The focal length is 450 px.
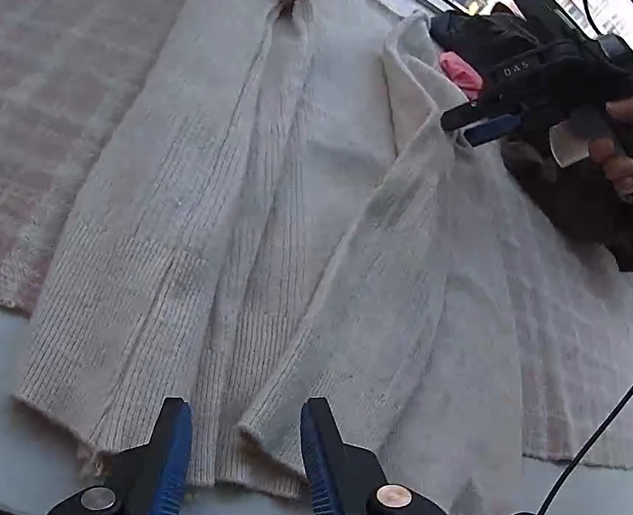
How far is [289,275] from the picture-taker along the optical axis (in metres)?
0.21

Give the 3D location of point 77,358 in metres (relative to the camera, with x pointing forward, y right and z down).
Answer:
(0.131, -0.078, 0.033)

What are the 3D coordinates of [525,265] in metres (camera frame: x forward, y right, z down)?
(0.357, 0.179, 0.004)

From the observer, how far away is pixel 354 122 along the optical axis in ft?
1.02

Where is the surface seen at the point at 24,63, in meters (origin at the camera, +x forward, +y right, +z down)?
(0.187, -0.149, -0.108)

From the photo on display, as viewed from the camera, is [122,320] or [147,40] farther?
[147,40]

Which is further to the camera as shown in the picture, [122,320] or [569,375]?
[569,375]

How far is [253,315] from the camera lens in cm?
18.7

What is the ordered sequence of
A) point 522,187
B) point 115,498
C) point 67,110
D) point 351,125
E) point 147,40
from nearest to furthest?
point 115,498
point 67,110
point 147,40
point 351,125
point 522,187

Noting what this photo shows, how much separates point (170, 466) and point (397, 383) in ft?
0.47

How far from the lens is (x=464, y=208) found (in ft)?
1.11

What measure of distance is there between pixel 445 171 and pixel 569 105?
12.4cm

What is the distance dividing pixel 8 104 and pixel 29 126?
20 millimetres

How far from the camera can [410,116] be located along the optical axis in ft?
1.12

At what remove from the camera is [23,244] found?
0.15 meters

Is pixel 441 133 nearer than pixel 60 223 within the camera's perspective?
No

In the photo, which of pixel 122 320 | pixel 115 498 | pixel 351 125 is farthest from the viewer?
pixel 351 125

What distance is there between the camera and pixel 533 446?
25.2 cm

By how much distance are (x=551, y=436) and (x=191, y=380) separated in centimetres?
25.5

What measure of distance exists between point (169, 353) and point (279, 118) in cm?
16.8

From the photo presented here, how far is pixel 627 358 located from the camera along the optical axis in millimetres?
419

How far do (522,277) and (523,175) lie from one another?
6.32 inches

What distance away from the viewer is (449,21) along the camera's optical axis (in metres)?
0.55
